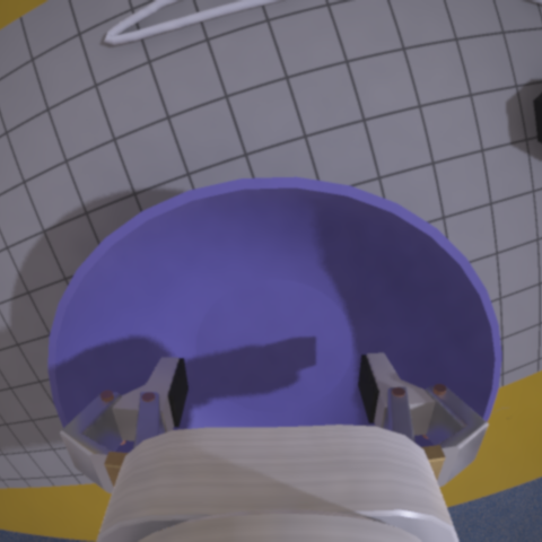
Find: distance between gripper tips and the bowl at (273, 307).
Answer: ~30 mm.
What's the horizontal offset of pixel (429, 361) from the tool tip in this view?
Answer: Right by 67 mm.
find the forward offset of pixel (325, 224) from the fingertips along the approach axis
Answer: ~6 mm.
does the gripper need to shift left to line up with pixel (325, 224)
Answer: No.
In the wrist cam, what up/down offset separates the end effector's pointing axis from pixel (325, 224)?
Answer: Up by 58 mm.
